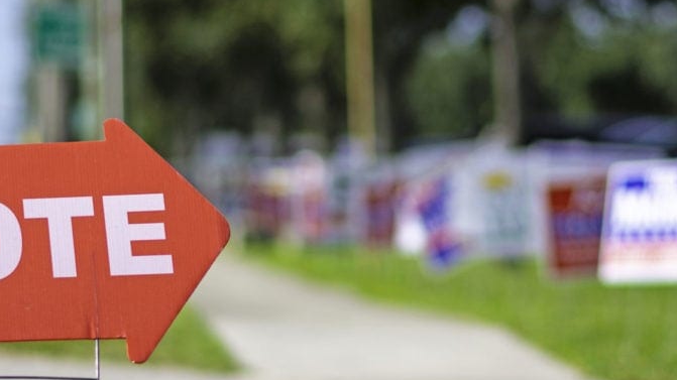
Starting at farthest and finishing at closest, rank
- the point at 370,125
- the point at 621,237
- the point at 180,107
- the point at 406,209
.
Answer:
1. the point at 180,107
2. the point at 370,125
3. the point at 406,209
4. the point at 621,237

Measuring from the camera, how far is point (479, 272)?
23.9 m

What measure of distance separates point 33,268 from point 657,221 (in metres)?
11.0

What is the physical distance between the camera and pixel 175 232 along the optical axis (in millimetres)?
5895

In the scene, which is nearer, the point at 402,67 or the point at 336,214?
the point at 336,214

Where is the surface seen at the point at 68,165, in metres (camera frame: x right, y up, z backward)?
(-0.89, 0.08, -5.91)

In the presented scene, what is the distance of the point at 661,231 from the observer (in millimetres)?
16155

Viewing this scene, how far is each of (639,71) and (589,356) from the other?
217ft

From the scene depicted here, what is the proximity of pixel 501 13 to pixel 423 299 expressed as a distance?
9.21 meters

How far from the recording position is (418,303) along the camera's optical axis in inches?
764

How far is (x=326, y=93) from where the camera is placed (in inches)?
1997

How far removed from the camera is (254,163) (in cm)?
5109

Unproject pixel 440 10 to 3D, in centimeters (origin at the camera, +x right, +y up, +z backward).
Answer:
(212, 374, -3738)

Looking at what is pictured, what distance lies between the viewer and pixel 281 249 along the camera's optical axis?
109ft

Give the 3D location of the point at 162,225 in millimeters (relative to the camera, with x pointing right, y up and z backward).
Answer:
(-574, -116, -5879)

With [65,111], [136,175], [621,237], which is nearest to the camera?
[136,175]

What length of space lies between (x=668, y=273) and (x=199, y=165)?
47.2 m

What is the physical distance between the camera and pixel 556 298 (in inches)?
747

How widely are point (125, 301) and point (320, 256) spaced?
23.8 meters

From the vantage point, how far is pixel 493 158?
950 inches

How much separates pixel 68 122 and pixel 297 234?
37.9 feet

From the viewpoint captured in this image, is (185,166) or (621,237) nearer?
(621,237)
